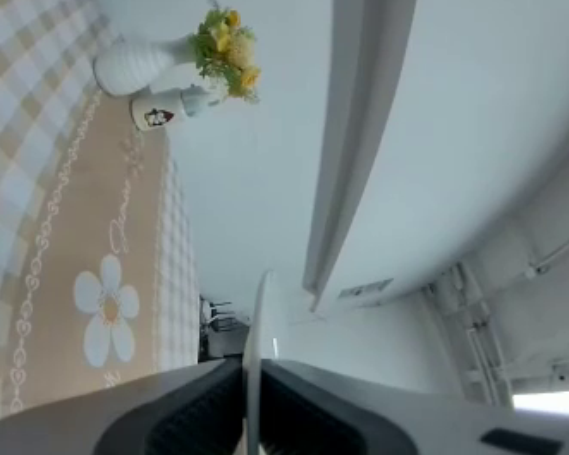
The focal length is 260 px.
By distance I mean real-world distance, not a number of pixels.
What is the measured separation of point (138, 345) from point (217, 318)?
208.9 cm

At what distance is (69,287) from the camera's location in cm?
26.1

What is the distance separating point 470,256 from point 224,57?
2.77m

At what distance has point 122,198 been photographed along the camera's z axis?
1.465ft

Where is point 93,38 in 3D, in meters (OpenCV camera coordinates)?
(-0.364, -0.385, 0.366)

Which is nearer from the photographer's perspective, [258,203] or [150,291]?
[150,291]

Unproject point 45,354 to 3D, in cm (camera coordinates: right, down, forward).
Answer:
(-25.5, 14.2, 19.5)

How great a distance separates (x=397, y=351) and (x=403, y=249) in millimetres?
1667

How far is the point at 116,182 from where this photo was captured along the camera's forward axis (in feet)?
1.40

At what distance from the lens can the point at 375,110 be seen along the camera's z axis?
851mm

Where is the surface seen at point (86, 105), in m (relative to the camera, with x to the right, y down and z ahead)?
(-0.333, -0.216, 0.347)

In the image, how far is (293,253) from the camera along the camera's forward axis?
1775mm

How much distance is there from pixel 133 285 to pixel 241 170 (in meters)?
0.71

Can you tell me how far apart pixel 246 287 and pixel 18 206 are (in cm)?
199.7

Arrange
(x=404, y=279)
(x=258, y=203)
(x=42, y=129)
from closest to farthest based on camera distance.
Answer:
(x=42, y=129) → (x=258, y=203) → (x=404, y=279)

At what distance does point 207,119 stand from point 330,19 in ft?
1.60

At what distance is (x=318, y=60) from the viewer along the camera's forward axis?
0.73m

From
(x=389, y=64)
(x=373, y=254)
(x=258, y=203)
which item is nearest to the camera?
(x=389, y=64)

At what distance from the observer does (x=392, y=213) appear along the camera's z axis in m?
1.32

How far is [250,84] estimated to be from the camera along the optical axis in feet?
1.46

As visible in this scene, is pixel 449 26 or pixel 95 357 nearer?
pixel 95 357

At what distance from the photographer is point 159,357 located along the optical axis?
464 millimetres

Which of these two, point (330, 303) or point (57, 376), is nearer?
point (57, 376)
